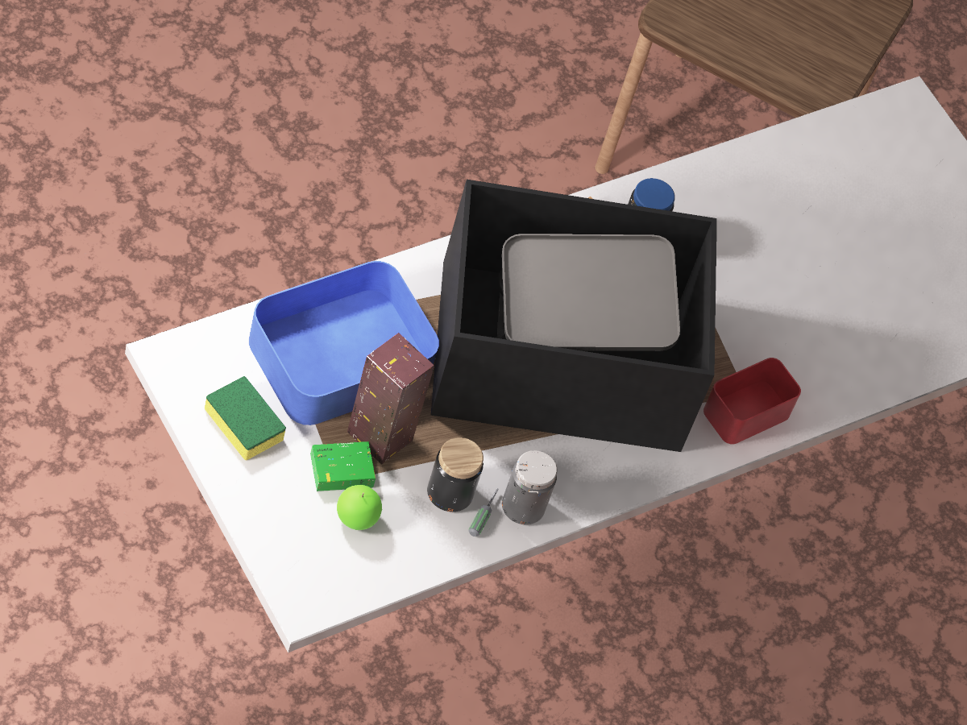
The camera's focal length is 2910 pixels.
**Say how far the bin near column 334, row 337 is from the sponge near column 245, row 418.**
About 0.23 m.

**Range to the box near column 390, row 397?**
About 4.34 m.

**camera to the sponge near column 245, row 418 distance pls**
About 4.44 m.

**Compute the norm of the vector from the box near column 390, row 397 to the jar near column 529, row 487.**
About 0.25 m.

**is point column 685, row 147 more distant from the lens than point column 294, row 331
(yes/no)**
Yes.

